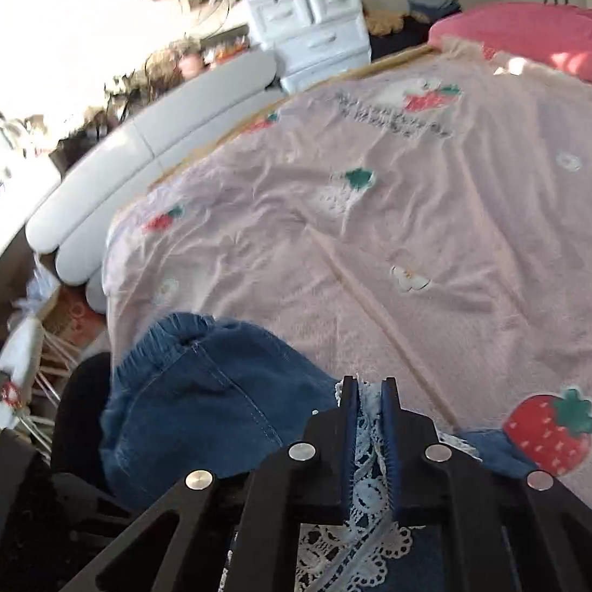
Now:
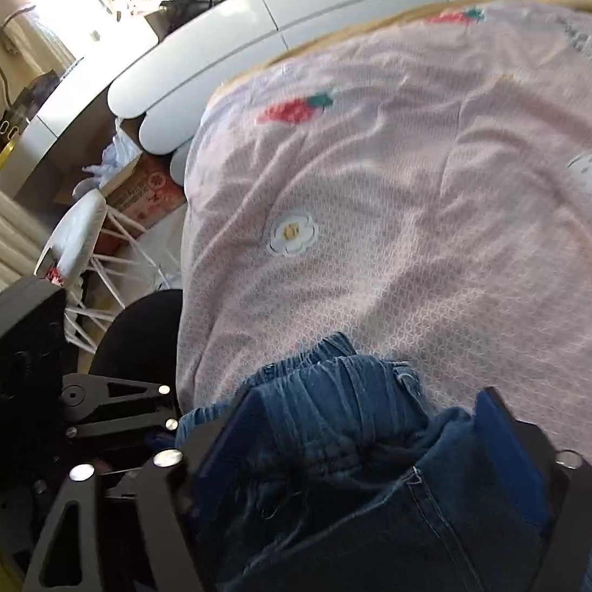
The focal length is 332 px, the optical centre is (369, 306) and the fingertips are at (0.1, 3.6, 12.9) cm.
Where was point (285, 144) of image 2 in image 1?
[157, 242]
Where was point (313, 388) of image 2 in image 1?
[161, 325]
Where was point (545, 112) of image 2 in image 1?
[299, 174]
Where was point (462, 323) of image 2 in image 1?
[243, 297]
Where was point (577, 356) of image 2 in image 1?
[310, 291]
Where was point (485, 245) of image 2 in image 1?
[256, 260]
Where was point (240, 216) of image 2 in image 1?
[138, 286]
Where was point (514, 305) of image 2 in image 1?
[270, 280]
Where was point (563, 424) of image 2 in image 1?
[303, 325]
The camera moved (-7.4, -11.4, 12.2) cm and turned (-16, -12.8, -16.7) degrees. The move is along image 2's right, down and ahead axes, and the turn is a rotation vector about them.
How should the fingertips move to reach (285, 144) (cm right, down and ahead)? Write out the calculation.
Match in image 1: (157, 242)
Lens distortion: too large to triangulate
Depth by eye ≈ 22.5 cm
Right of the camera ≈ -6.4 cm
Down from the camera ≈ -12.3 cm
Offset = (right, down, depth) − fingertips = (-6.4, -12.3, 22.5) − (0.1, 3.6, 12.9) = (-6.5, -15.9, 9.6) cm
Between the fingers? no
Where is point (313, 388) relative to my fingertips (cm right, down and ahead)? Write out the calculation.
Match in image 1: (161, 325)
Lens distortion: noticeable, but triangulation still works here
With the camera's turn undone = (161, 325) rotated by (16, 12.8, 16.7) degrees = (262, 187)
Shift in y = 187 − 388 = -201 px
Pixels from centre = 187 − 306 = -119 px
Depth = (focal length × move down − pixels from centre × move ahead) ÷ shift = (332 × (-11.4) − (-119) × 12.2) ÷ (-201) = (-3784.8 − (-1451.8)) ÷ (-201) = -2333 ÷ (-201) = 11.6 cm
Right of the camera = (x − centre x) × depth ÷ focal length = (313 − 369) × 11.6 ÷ 332 = -2.0 cm
Down from the camera = (y − centre y) × depth ÷ focal length = (388 − 306) × 11.6 ÷ 332 = 2.9 cm
Offset = (right, down, depth) − fingertips = (-2.0, 2.9, 11.6) − (0.1, 3.6, 12.9) = (-2.1, -0.7, -1.3) cm
Between the fingers? maybe
